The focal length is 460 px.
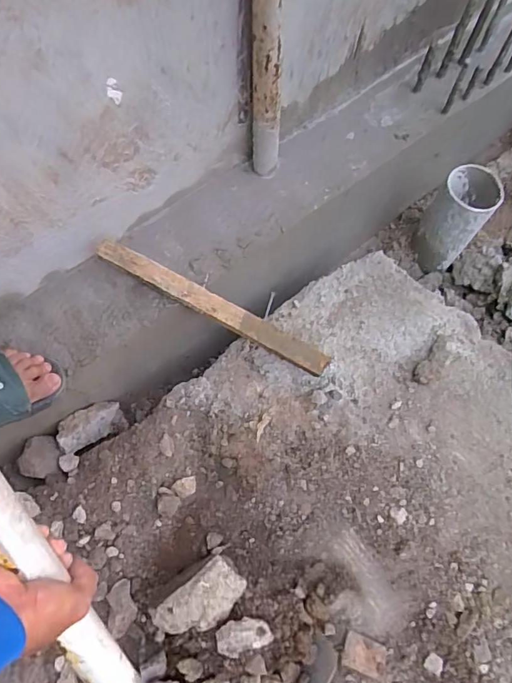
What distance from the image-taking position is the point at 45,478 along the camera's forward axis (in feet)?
2.474

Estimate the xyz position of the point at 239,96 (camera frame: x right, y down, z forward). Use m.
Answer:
(-0.028, -0.408, 0.769)

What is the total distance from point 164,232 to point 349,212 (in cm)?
39.6

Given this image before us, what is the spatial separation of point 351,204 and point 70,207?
21.51 inches

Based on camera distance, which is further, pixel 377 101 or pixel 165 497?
pixel 377 101

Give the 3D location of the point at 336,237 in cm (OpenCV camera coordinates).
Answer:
(17.6, -22.8, 101.9)

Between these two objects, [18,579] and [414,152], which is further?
[414,152]

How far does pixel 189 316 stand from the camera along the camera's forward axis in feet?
2.806

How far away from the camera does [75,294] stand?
81.5 centimetres

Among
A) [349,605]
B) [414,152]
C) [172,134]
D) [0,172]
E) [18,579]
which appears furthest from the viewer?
[414,152]

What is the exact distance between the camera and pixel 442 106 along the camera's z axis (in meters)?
0.957

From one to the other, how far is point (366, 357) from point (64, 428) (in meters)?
0.551

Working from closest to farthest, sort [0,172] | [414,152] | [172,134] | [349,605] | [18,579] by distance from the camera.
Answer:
[18,579]
[0,172]
[349,605]
[172,134]
[414,152]

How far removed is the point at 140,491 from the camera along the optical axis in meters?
0.734

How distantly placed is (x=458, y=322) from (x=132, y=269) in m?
0.600

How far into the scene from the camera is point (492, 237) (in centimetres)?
107.3

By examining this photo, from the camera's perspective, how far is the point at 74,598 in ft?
1.274

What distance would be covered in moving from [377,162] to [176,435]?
650 mm

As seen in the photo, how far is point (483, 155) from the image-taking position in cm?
126.0

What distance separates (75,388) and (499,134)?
1.235 metres

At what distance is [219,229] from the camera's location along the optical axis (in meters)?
0.855

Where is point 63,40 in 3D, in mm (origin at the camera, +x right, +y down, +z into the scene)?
(-217, -339, 519)
